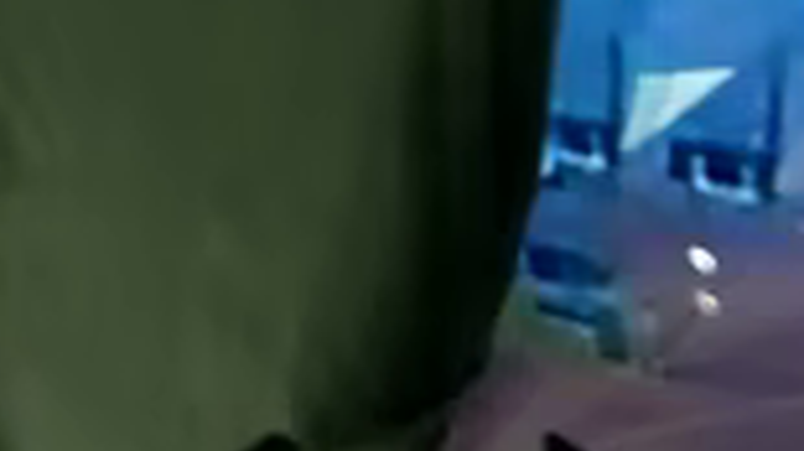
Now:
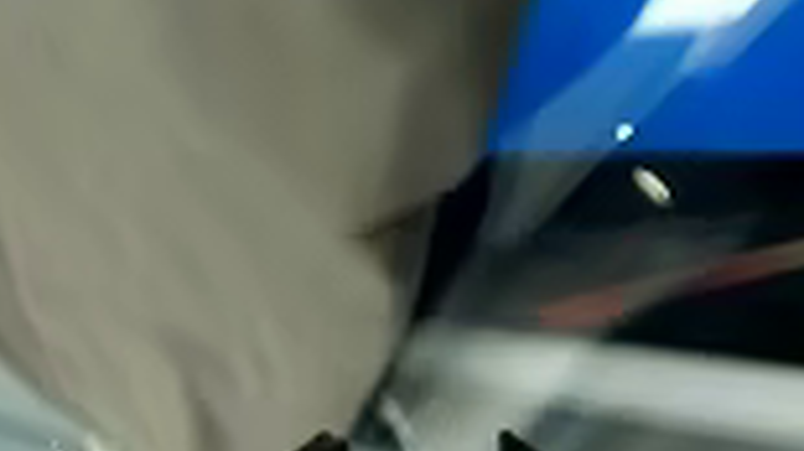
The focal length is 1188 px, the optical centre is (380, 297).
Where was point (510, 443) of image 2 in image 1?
on the gripper
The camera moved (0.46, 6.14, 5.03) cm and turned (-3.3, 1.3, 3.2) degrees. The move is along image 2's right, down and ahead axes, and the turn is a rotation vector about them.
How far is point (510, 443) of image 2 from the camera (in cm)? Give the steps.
Same point in image 1: it moves with the camera, so can't triangulate
Depth ≈ 16.1 cm
